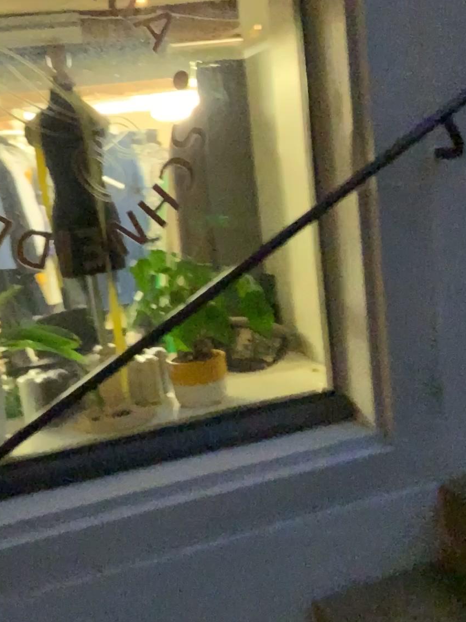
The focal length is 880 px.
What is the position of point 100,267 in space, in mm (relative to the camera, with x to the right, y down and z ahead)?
(-275, -90, 1824)

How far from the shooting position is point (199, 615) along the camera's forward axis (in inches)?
68.0

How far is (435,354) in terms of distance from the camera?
1.83m

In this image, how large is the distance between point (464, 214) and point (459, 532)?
0.66m

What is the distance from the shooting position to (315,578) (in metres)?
1.80

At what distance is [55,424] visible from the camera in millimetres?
1941

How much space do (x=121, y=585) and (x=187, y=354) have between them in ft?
1.93

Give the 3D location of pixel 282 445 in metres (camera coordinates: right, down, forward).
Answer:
(0.10, 0.28, 1.82)

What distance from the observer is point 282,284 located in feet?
7.65

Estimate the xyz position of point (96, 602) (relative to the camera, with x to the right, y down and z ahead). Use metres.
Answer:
(-0.26, 0.55, 1.65)

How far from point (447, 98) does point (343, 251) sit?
489 millimetres

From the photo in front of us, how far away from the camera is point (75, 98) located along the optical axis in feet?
5.94

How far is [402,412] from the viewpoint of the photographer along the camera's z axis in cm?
184

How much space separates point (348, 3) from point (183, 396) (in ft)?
3.04

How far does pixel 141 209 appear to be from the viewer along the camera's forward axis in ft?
5.88

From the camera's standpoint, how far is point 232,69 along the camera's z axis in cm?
268
